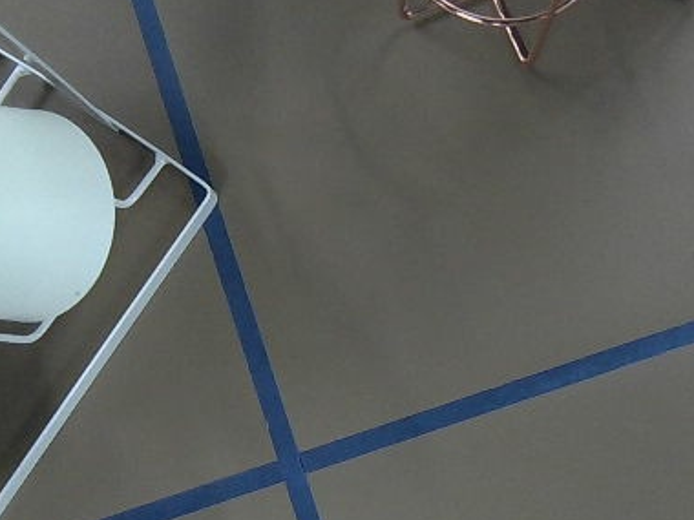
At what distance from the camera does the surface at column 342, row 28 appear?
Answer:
Close to 40.7 centimetres.
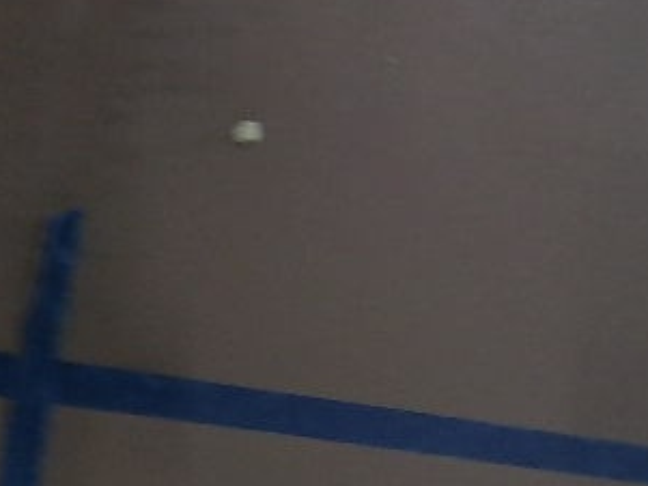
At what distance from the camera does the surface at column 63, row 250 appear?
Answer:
Close to 25.1 centimetres.
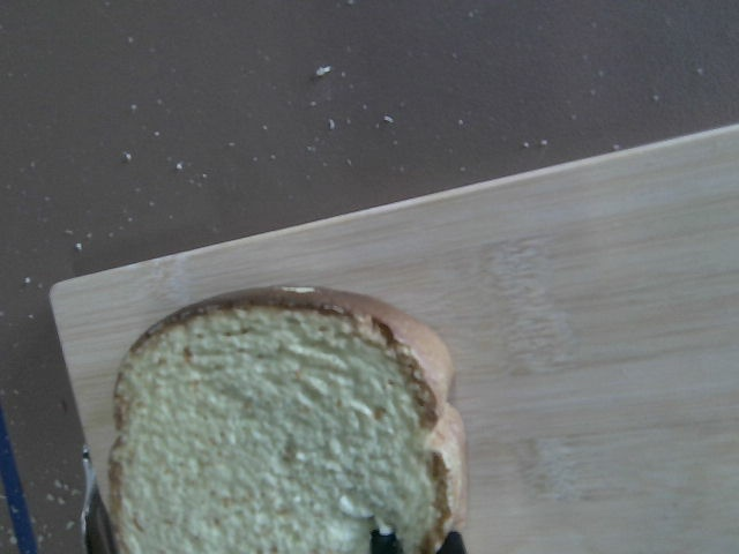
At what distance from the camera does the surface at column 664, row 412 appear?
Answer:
Close to 14.3 centimetres.
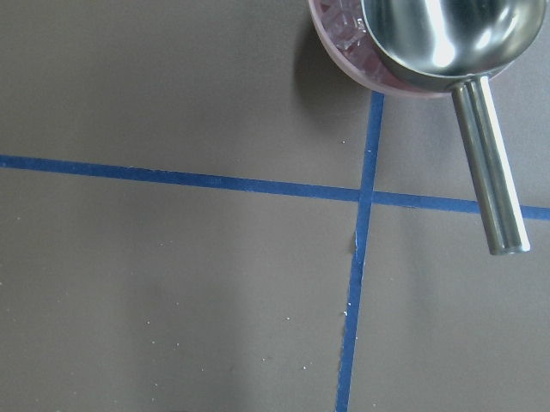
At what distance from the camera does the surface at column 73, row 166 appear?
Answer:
Close to 31.4 centimetres.
